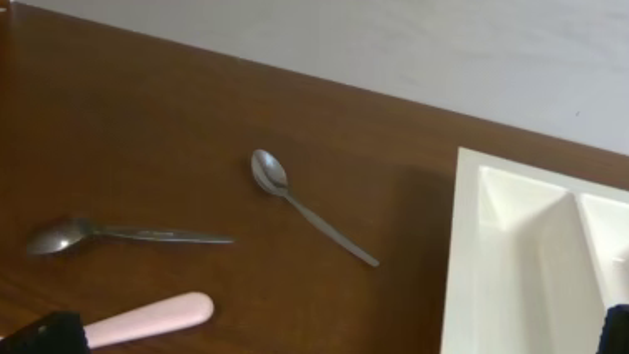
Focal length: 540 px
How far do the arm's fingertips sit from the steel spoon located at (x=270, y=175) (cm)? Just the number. 34.9
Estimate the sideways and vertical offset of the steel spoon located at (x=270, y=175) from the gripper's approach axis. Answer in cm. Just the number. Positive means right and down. (-6.3, 14.2)
